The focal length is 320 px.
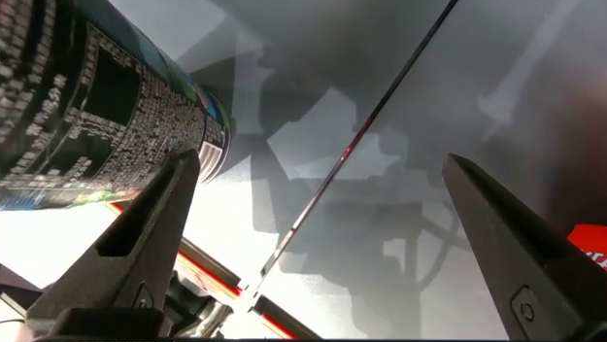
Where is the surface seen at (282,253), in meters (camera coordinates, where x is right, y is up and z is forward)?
(-0.013, -0.051, 0.197)

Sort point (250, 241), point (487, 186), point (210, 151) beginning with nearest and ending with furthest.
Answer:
point (487, 186) < point (210, 151) < point (250, 241)

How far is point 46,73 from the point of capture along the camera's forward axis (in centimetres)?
6.2

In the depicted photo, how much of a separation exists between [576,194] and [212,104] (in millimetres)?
225

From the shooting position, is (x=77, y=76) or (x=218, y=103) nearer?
(x=77, y=76)

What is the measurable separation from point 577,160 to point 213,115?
225 millimetres

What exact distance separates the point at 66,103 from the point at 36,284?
207 millimetres

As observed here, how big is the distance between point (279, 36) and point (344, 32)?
4.3cm

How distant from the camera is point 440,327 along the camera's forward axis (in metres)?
0.194

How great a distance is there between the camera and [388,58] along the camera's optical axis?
206 mm

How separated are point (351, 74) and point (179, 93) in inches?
4.79

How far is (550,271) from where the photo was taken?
2.80 inches

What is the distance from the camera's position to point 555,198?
0.197 meters

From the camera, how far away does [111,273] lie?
0.069 meters

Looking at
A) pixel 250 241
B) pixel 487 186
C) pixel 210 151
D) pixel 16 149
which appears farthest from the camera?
pixel 250 241

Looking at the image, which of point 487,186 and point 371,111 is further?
point 371,111

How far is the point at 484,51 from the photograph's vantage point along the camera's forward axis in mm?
209

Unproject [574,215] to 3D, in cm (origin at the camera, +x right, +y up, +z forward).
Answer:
(16.6, -2.7, 19.4)

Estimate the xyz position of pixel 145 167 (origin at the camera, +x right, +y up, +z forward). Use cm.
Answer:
(-5.3, 0.1, 10.5)

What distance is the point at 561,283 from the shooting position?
6.8 centimetres

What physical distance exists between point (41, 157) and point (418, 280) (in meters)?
0.194

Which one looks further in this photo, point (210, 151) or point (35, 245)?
point (35, 245)

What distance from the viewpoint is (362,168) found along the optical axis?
201 millimetres
